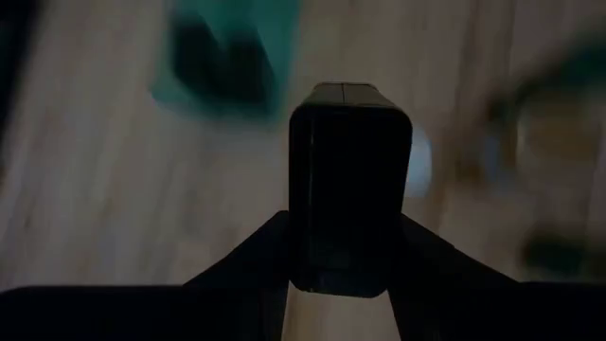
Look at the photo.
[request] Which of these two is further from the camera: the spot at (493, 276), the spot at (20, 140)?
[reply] It's the spot at (20, 140).
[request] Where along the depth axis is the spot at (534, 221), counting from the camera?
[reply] About 30.9 centimetres from the camera.
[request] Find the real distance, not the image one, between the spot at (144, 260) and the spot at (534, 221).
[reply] Somewhere around 41.9 centimetres.
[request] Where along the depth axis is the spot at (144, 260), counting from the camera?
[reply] Depth: 34.3 centimetres.
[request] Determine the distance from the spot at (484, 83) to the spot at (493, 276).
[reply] My estimate is 33.0 centimetres.
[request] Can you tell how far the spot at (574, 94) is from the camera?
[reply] Depth: 31.9 centimetres.
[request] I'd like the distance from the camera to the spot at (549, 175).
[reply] Around 31.3 centimetres.
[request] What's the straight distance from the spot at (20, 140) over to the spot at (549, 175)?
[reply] It comes to 60.9 centimetres.
